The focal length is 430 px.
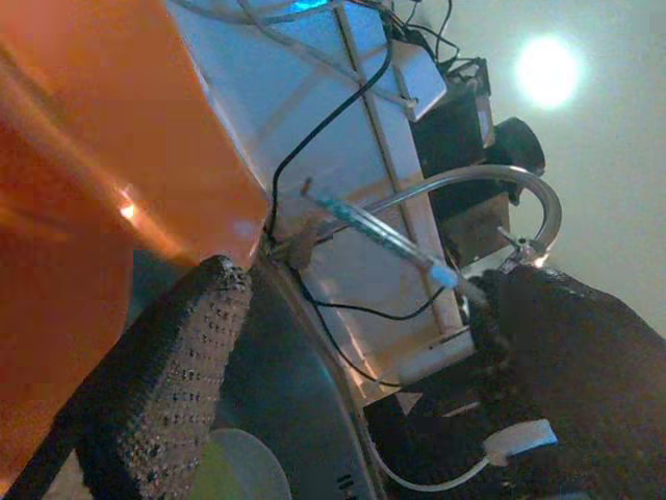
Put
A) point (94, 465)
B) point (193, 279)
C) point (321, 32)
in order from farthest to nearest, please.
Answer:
point (321, 32)
point (193, 279)
point (94, 465)

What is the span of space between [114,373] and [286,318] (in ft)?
1.62

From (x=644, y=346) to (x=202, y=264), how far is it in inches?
3.31

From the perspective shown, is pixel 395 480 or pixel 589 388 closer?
pixel 589 388

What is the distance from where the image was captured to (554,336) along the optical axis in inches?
3.05

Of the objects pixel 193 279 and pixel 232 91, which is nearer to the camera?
pixel 193 279

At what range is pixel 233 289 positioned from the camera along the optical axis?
94 mm

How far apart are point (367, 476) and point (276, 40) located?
51.7cm

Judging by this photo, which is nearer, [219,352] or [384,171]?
[219,352]

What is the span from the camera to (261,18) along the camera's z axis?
415mm

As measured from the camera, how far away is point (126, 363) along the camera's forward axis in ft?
0.21

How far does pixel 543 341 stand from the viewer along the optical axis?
7.9 centimetres

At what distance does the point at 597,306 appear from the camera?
0.251 feet

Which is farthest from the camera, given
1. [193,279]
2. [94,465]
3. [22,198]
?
[22,198]

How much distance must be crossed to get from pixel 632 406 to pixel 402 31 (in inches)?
20.05

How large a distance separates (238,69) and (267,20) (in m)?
0.06

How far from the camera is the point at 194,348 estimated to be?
0.239 feet

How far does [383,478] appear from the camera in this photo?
56.7cm

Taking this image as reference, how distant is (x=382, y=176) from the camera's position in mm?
550

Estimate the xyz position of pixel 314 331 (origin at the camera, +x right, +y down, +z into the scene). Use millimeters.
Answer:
(-34, 115, 613)

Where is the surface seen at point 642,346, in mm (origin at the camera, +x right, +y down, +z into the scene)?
(51, 16, 70)

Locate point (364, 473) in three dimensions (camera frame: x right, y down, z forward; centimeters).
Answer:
(3.3, 27.5, 52.1)

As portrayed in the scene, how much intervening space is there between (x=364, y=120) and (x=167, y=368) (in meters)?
0.47
